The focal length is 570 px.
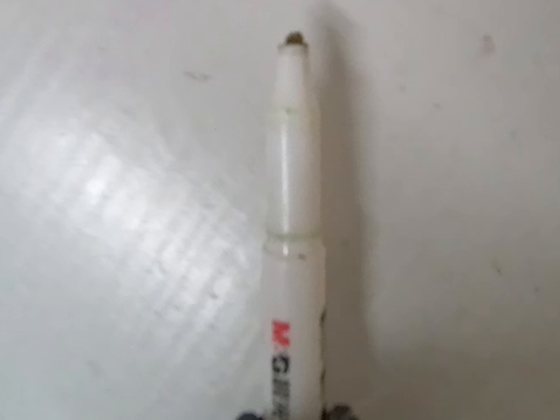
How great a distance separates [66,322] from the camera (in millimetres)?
108

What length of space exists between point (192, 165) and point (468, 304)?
2.04 inches

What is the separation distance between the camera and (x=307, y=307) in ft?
0.301

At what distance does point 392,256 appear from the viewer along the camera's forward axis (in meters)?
0.099

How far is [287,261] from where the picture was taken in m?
0.091

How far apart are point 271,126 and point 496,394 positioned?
0.189 ft

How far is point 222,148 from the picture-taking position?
9.8 cm

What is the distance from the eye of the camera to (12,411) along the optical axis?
4.46 inches

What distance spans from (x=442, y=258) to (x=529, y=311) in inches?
0.64

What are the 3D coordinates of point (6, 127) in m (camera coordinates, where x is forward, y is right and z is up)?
(0.102, -0.049, 0.014)

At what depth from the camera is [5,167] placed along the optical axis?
0.103 meters

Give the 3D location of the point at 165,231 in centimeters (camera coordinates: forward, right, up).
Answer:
(10.3, -2.0, -0.3)

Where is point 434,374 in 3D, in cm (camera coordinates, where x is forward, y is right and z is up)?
(10.3, 2.7, -2.5)

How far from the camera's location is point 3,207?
105mm

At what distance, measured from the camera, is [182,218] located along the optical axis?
0.333 ft

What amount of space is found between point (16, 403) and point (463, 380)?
0.268 feet

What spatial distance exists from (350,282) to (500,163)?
31 millimetres
